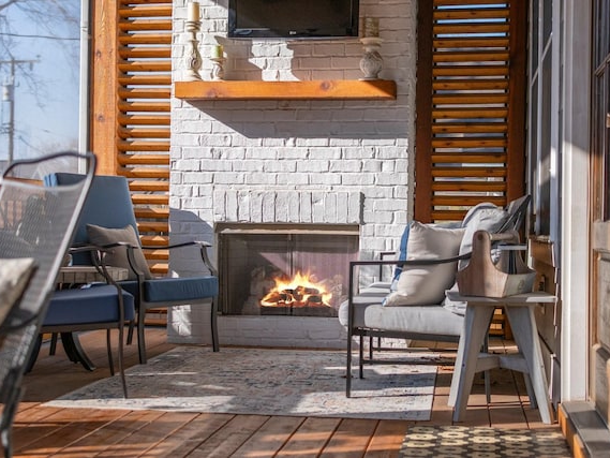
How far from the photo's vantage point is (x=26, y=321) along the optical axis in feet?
6.13

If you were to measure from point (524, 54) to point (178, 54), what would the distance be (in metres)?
2.25

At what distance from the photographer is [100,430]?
3.56 meters

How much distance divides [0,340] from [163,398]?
2.30 metres

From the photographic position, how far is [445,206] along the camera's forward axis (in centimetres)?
642

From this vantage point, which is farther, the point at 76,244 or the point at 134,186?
the point at 134,186

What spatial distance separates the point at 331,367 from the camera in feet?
17.0

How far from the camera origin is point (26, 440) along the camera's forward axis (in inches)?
133

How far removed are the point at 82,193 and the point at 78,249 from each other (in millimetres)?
2534

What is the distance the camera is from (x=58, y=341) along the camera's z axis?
241 inches

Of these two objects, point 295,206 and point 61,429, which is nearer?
point 61,429

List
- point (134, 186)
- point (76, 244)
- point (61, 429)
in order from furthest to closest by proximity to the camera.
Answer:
point (134, 186)
point (76, 244)
point (61, 429)

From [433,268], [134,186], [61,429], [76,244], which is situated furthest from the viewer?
[134,186]

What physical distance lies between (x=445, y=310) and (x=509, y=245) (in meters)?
0.39

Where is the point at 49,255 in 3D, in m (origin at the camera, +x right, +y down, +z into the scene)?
(-0.54, 0.06, 2.04)

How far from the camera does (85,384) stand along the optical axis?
456 centimetres

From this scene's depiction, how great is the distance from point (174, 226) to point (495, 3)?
8.41 feet

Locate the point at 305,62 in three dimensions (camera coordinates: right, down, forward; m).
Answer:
(0.00, -1.04, 6.04)

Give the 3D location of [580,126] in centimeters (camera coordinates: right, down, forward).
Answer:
(103, -39, 361)

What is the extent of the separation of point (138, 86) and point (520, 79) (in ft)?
8.61

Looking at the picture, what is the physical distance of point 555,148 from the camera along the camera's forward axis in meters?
4.10

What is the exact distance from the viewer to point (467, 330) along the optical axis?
12.6 ft

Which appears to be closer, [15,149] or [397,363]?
[397,363]
